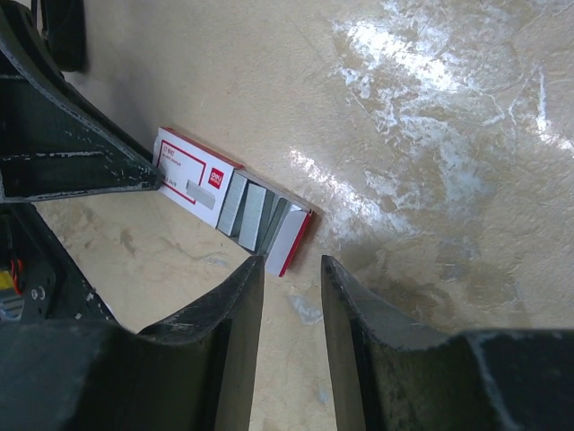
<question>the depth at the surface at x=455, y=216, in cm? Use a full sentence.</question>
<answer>The surface at x=455, y=216 sits 14.6 centimetres from the camera.</answer>
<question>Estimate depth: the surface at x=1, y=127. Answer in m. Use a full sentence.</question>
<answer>The distance from the camera to the surface at x=1, y=127 is 0.178 metres.</answer>
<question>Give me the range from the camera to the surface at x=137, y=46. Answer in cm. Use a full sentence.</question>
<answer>The distance from the camera to the surface at x=137, y=46 is 24.4 centimetres.</answer>
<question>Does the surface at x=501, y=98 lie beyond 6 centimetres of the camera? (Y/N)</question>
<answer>Y</answer>
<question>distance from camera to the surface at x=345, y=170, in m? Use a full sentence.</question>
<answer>The distance from the camera to the surface at x=345, y=170 is 0.170 metres.</answer>
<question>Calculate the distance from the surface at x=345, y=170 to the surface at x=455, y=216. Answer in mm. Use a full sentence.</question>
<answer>The straight-line distance between the surface at x=345, y=170 and the surface at x=455, y=216 is 54 millimetres.</answer>
